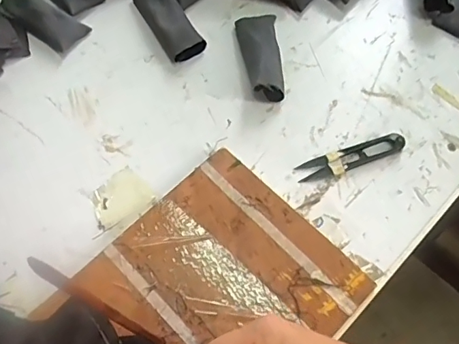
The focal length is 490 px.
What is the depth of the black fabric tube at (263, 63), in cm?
48.1
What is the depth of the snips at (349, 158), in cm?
44.2
